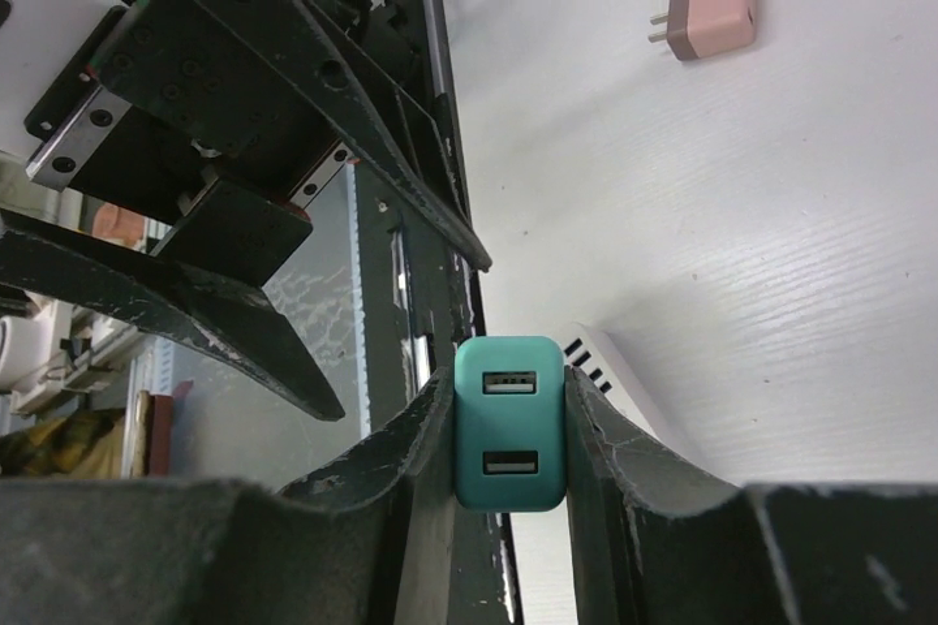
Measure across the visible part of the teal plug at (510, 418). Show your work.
Actual size: about 4.0 cm
Edges: (510, 337), (510, 511)
Size in the image = 511 - 337 = 174 px
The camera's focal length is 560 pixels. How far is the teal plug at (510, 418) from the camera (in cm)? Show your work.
Distance from the camera = focal length * actual size / size in the image = 560 * 4.0 / 174 = 12.9 cm
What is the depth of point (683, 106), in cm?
34.5
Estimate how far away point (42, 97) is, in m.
0.169
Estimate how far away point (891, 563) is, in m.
0.031
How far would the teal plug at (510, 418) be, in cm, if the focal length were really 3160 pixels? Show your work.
Distance from the camera = focal length * actual size / size in the image = 3160 * 4.0 / 174 = 72.6 cm
